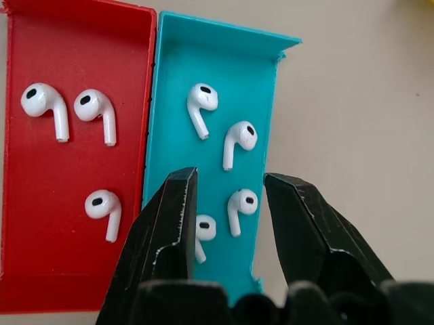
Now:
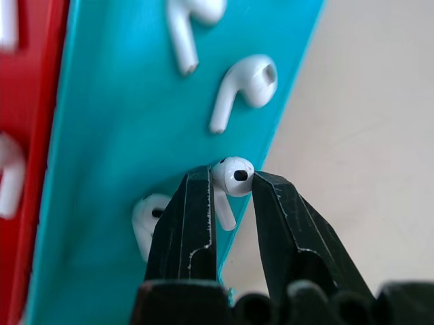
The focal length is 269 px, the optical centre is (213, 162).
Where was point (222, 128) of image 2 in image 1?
[231, 166]
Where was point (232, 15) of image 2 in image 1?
[223, 103]
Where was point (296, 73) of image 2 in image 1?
[269, 125]
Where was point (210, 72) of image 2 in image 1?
[217, 136]
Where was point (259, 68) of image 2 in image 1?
[243, 128]
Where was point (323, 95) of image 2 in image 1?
[291, 135]
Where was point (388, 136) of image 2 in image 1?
[348, 151]
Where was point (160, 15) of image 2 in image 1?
[184, 113]
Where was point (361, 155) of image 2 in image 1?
[332, 168]
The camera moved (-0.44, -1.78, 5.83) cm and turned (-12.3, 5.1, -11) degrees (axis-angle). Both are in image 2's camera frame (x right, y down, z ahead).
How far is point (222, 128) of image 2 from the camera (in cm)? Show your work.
Same point in image 1: (231, 166)
Lens distortion: small
Corrected for the turn = (231, 166) rotated by (12.3, -5.1, 11) degrees = (212, 109)
Disparity in y = 109 - 128 = -19 px
Pixels from centre = 109 - 162 = -53 px
Depth = (focal length · move down - pixels from centre · move ahead) / disparity = (269 · (-1.78) - (-53) · 5.83) / (-19) = (-478.82 - (-308.99)) / (-19) = -169.83 / (-19) = 8.9 cm
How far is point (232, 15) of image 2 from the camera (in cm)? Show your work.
Same point in image 1: (223, 103)
Lens distortion: small
Corrected for the turn = (223, 103) rotated by (12.3, -5.1, 11) degrees = (217, 40)
Disparity in y = 40 - 15 = 25 px
Pixels from centre = 40 - 162 = -122 px
Depth = (focal length · move down - pixels from centre · move ahead) / disparity = (269 · (-1.78) - (-122) · 5.83) / 25 = (-478.82 - (-711.26)) / 25 = 232.44 / 25 = 9.3 cm
